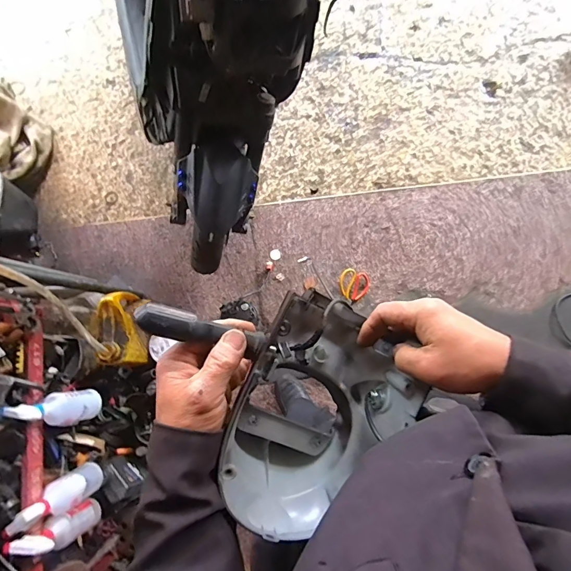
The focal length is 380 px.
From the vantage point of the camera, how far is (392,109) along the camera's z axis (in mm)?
1550

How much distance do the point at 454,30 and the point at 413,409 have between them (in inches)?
72.43

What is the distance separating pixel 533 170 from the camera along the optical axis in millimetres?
1513

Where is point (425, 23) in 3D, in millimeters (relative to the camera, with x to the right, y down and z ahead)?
(595, -1110, 1624)

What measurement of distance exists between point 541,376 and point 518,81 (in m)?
1.768

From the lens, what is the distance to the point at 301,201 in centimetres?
145.9

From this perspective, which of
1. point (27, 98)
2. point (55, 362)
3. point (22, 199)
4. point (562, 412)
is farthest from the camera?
point (27, 98)

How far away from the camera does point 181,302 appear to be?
1.377m

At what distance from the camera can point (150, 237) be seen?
56.13 inches

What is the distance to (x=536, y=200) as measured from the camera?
4.861ft

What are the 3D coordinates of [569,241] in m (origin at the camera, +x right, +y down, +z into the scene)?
(1.077, -0.165, 1.452)

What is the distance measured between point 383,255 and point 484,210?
439 millimetres

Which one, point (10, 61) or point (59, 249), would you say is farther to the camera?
point (10, 61)

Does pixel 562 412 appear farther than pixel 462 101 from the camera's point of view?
No

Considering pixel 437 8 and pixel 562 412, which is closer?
pixel 562 412

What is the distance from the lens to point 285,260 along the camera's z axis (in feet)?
4.617

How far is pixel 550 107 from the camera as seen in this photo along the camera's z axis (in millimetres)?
1576

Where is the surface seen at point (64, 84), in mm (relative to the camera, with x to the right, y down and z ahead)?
(-911, -830, 1579)

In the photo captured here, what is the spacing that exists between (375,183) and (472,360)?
1288 millimetres

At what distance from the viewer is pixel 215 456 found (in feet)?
0.962

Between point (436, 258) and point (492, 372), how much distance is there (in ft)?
3.931

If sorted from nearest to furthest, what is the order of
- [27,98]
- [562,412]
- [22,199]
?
[562,412] → [22,199] → [27,98]

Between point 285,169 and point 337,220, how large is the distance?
0.954 ft
